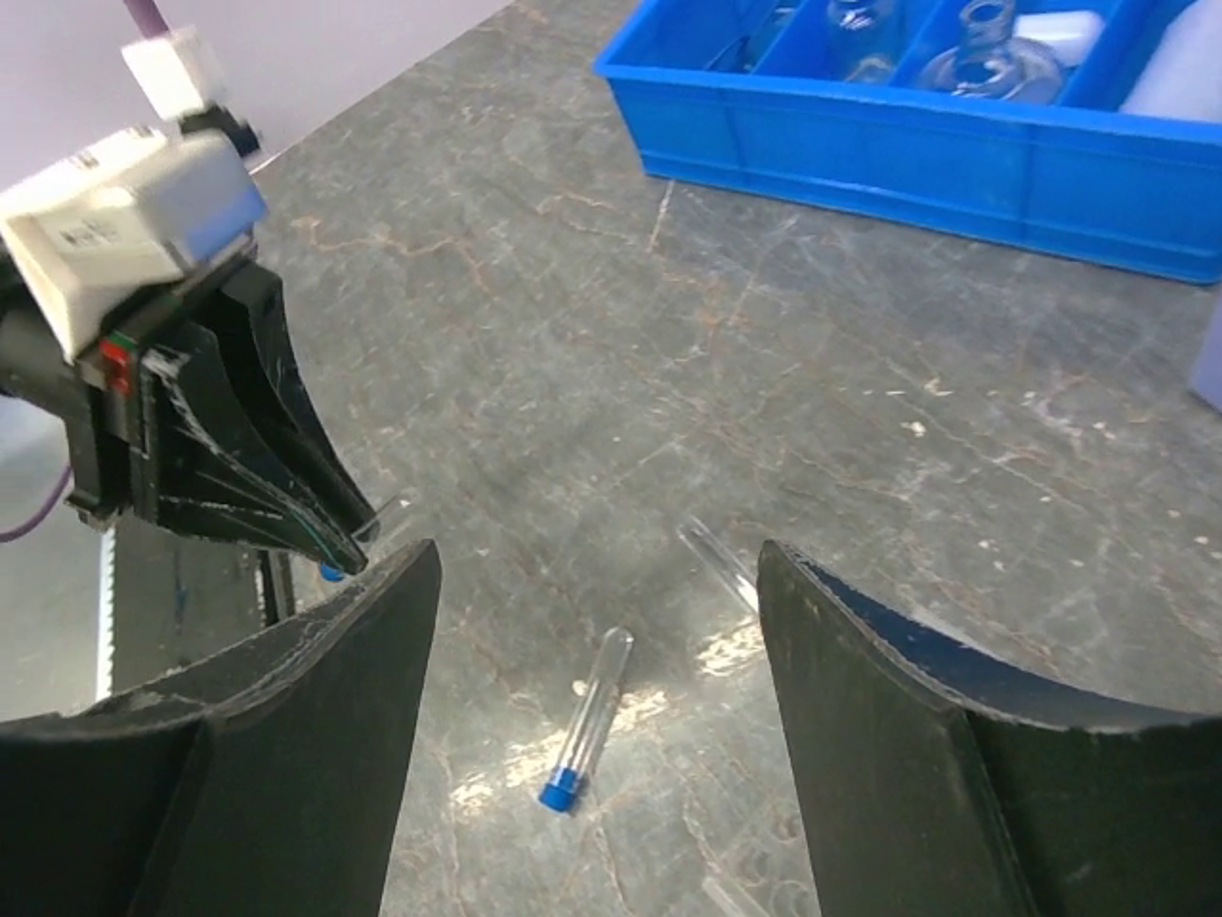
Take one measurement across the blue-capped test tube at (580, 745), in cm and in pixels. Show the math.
Real size ≈ 8.5 cm
Edges: (555, 810), (627, 631)
Size in pixels = √((627 − 555)² + (810 − 631)²) = 193 px
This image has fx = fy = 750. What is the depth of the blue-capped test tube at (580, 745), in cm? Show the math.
Distance = focal length × real size ÷ size in pixels = 750 × 8.5 ÷ 193 = 33.0 cm
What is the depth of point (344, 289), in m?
0.58
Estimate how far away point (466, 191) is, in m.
0.59
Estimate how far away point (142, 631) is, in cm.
47.8
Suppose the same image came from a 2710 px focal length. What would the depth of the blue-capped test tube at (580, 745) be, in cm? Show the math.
Distance = focal length × real size ÷ size in pixels = 2710 × 8.5 ÷ 193 = 119.4 cm
